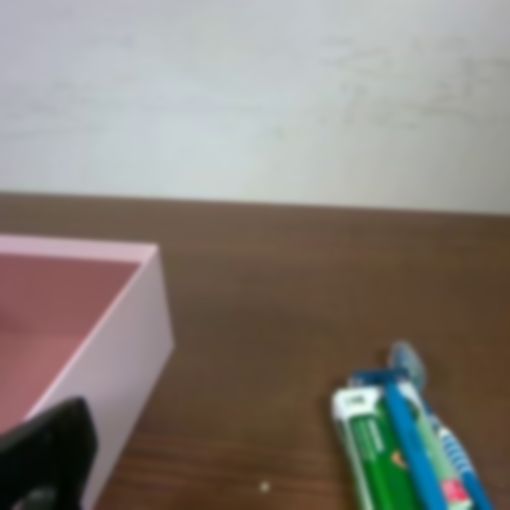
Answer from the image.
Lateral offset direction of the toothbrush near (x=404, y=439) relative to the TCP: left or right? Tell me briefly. Looks like right.
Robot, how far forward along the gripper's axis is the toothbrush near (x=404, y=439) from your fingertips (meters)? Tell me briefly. Around 0.117 metres to go.
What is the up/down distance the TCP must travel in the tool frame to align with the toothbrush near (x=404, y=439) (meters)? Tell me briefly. Target offset 0.128 metres down.
